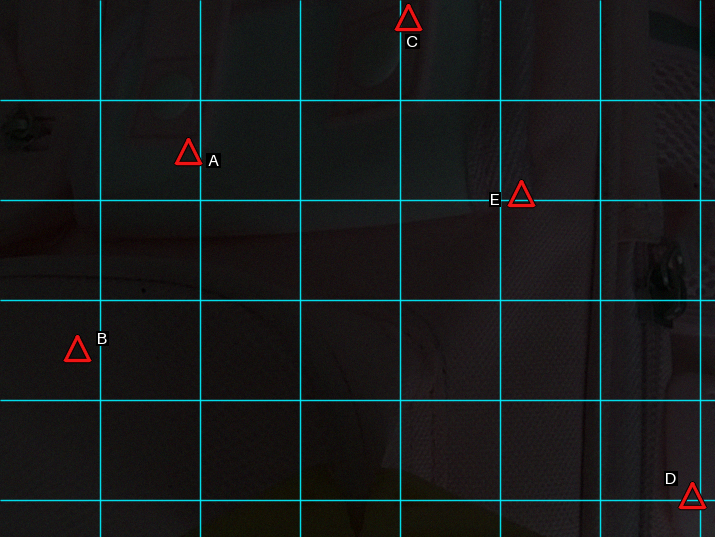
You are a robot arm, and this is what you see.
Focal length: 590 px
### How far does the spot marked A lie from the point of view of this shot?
About 0.138 m

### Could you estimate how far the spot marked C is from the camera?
About 0.124 m

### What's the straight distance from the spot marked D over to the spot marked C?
About 0.115 m

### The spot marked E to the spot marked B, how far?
About 0.090 m

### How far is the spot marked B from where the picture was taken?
About 0.104 m

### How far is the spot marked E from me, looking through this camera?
About 0.119 m

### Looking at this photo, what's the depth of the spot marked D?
About 0.120 m

